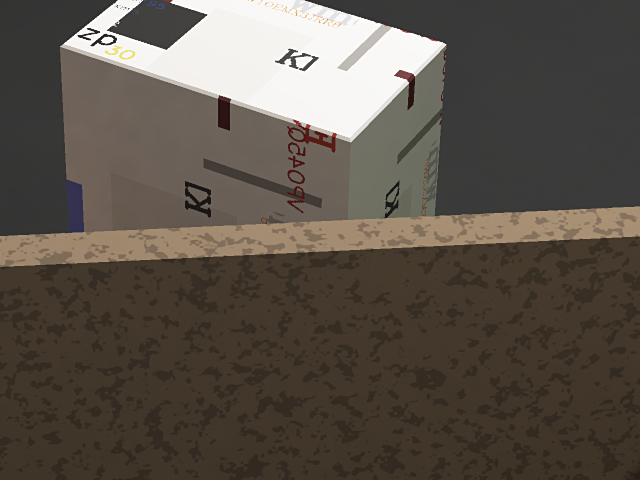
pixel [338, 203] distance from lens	24.6 inches.
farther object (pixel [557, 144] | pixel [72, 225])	Pixel [557, 144].
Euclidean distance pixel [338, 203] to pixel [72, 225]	3.9 inches.
